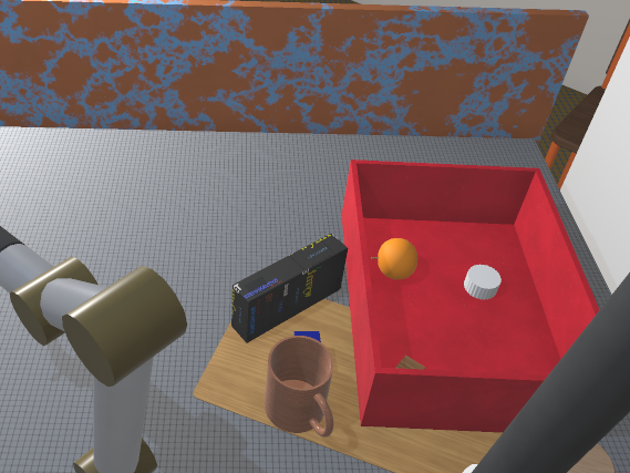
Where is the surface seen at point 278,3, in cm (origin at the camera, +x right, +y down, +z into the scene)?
(-6.2, -39.5, 116.4)

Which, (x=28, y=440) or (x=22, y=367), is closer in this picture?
(x=28, y=440)

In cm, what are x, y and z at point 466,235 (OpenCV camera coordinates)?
(25.1, -0.2, 117.5)

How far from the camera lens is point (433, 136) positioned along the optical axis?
4.508ft

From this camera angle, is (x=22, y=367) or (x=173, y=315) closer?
(x=173, y=315)

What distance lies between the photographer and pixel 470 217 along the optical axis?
3.903ft

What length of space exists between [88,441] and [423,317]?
1.650ft

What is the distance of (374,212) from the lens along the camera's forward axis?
117.3 cm

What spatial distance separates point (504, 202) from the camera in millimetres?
1167

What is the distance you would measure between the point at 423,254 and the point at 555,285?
0.202 meters

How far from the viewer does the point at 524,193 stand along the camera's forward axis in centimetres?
115.5

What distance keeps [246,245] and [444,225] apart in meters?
0.338

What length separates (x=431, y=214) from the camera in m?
1.181

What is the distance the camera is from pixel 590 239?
4.596 ft

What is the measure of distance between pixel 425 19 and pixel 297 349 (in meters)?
0.637

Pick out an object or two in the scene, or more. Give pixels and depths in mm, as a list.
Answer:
- cap (482, 281): 1067 mm
- box (287, 287): 954 mm
- mug (299, 371): 923 mm

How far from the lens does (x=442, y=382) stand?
835 mm
